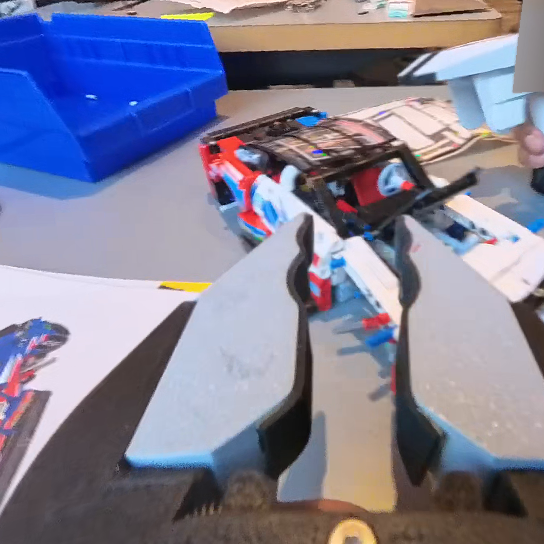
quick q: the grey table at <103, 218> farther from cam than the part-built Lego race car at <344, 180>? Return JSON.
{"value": true}

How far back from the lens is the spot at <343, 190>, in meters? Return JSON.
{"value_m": 0.287}

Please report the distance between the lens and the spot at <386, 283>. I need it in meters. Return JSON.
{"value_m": 0.198}

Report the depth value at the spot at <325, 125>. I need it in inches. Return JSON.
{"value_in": 11.5}

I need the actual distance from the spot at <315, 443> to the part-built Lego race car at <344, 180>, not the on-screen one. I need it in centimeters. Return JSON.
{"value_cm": 15.5}

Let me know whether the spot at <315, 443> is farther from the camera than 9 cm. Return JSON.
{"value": true}

